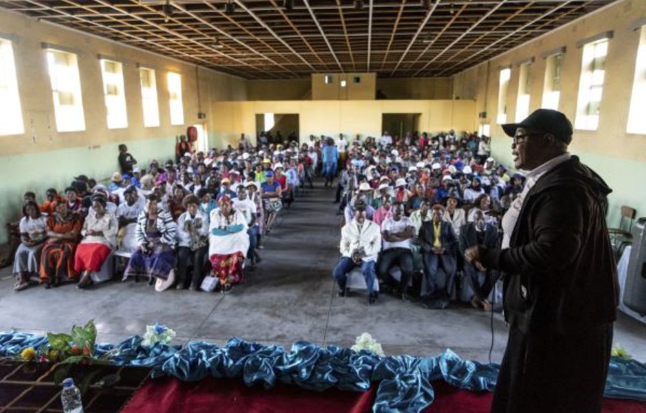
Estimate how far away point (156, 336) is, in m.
3.541
